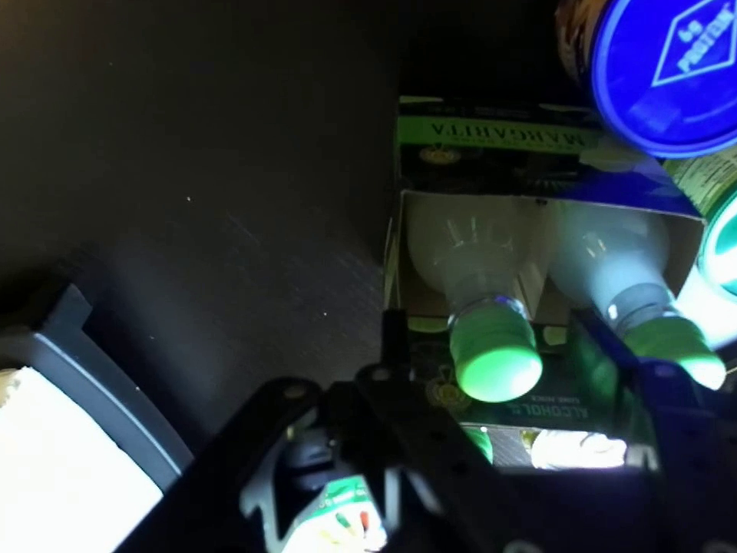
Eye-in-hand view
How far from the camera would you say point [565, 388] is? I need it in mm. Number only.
200

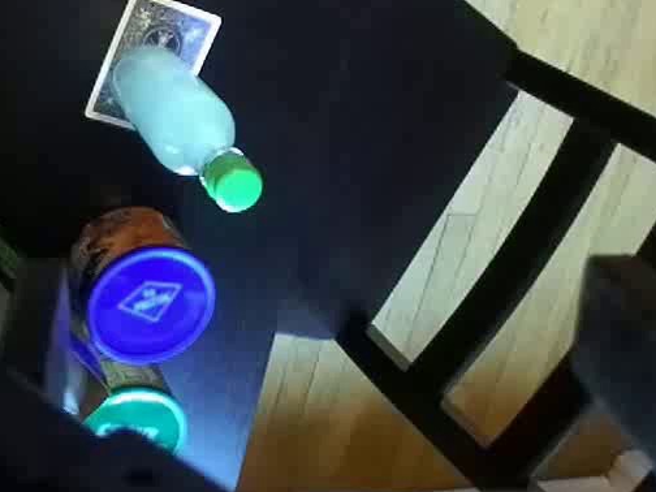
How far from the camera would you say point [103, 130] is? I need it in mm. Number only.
619

